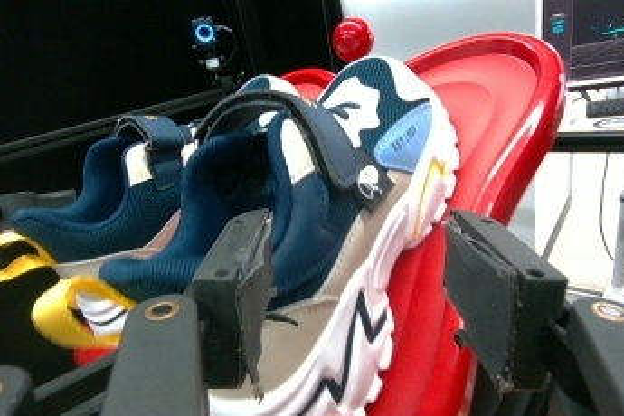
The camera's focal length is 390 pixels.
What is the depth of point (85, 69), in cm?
105.7
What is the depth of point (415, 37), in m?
1.52
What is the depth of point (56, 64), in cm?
100.9
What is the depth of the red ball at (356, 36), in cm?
28.3
